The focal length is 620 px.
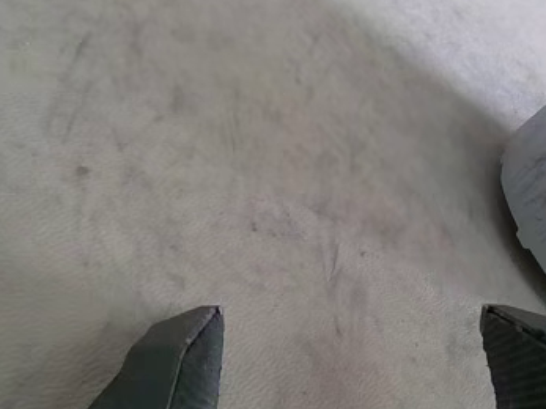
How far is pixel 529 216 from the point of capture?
137mm

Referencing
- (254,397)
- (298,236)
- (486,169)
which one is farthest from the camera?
(486,169)

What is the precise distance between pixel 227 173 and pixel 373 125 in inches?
1.83

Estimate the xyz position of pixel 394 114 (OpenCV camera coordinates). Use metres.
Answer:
(0.028, -0.021, 0.150)

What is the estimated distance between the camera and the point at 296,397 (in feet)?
0.273

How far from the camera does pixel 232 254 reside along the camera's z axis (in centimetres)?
9.7

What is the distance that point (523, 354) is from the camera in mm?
83

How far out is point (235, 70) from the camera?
0.420ft

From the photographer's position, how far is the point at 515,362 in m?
0.087

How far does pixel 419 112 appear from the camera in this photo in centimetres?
15.6

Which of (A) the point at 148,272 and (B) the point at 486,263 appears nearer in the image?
(A) the point at 148,272

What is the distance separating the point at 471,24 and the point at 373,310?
13.9cm

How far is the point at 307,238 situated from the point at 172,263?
3.0 centimetres

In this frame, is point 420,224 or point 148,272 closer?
point 148,272

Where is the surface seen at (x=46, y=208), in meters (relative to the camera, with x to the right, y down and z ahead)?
(-0.031, 0.001, 0.084)

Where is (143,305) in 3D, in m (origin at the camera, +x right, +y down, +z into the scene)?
(-0.016, 0.013, 0.078)

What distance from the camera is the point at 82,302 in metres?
0.074

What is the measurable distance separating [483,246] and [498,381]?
42mm

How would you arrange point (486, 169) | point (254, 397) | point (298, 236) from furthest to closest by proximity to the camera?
1. point (486, 169)
2. point (298, 236)
3. point (254, 397)

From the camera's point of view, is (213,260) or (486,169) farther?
(486,169)

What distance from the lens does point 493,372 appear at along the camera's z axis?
4.11 inches

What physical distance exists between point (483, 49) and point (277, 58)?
0.310ft
